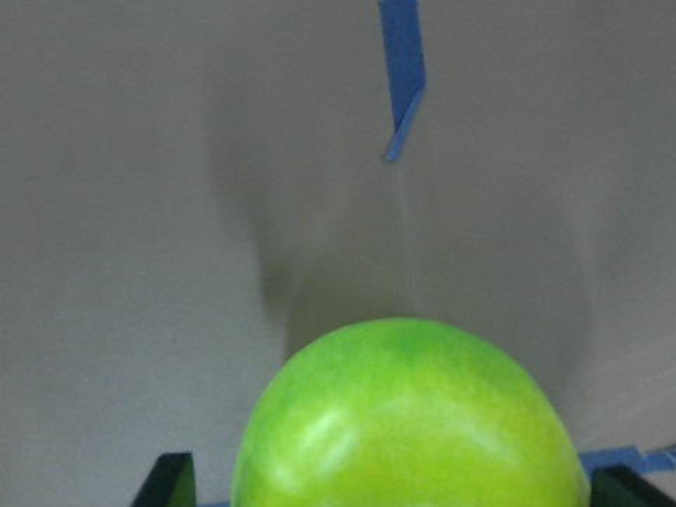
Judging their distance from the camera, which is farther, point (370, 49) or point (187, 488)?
point (370, 49)

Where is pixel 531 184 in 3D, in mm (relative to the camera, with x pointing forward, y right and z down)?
(177, 53, -19)

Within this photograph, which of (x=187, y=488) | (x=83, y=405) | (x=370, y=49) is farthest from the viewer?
(x=83, y=405)

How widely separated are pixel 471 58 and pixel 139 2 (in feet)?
0.288

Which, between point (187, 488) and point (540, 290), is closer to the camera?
point (187, 488)

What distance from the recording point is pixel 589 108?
17.3cm

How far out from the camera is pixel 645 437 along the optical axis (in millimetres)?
194

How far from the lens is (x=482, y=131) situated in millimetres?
174

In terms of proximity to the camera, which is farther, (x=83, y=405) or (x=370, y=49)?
(x=83, y=405)

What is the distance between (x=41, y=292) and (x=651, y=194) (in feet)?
0.564

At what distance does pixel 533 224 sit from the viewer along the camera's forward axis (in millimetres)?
180

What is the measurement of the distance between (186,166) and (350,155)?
45mm

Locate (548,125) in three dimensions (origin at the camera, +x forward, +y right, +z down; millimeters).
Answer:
(174, 56, -34)

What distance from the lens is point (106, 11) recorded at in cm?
16.8

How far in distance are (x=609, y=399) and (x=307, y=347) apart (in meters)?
0.091

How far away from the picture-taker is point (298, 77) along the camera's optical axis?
0.172m

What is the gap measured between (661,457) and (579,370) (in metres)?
0.038

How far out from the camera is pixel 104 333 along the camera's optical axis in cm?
18.8

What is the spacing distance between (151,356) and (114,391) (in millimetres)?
16

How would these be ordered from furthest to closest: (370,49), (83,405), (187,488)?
(83,405)
(370,49)
(187,488)

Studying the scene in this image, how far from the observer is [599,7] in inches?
6.57

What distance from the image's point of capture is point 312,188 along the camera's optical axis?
17.8cm

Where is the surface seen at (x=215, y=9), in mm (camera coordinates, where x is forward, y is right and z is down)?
(168, -32, -64)
